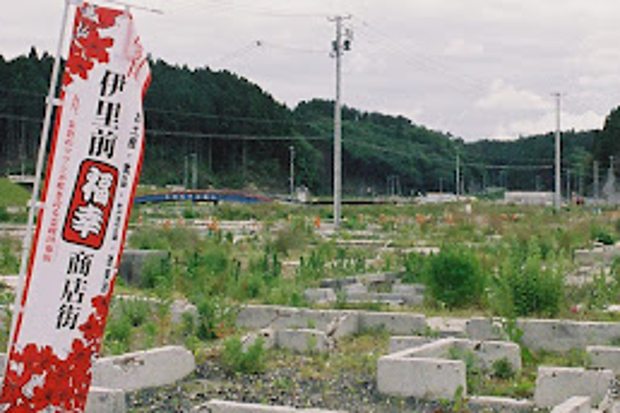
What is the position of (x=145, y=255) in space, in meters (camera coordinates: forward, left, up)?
(22.80, 3.48, -1.03)

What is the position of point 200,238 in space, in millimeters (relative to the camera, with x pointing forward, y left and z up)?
(32588, 3315, -966)

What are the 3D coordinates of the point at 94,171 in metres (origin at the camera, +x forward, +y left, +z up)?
(5.74, 1.15, 0.19)

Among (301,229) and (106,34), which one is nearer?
(106,34)

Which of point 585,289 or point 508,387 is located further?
point 585,289

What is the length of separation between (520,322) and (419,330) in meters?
1.47

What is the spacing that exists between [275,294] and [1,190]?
59710 mm

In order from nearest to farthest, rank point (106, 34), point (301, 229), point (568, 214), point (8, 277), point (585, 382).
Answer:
point (106, 34) → point (585, 382) → point (8, 277) → point (301, 229) → point (568, 214)

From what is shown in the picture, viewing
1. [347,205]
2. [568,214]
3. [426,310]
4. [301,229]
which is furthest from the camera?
[347,205]

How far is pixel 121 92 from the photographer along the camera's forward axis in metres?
5.82

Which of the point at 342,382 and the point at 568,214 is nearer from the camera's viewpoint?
the point at 342,382

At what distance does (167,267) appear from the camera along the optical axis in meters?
21.9

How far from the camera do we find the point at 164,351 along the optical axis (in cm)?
1170

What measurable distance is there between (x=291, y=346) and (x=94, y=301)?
26.7 ft

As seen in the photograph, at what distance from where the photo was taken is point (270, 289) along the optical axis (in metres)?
19.2

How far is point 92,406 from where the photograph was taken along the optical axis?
9226mm

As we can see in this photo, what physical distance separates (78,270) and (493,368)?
7.17 meters

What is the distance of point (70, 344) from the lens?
580 centimetres

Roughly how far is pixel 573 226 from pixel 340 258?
18.6 metres

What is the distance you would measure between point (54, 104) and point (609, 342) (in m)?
9.19

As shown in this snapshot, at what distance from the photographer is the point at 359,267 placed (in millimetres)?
23392

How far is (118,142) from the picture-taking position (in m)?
5.82

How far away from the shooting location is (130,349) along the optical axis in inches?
515
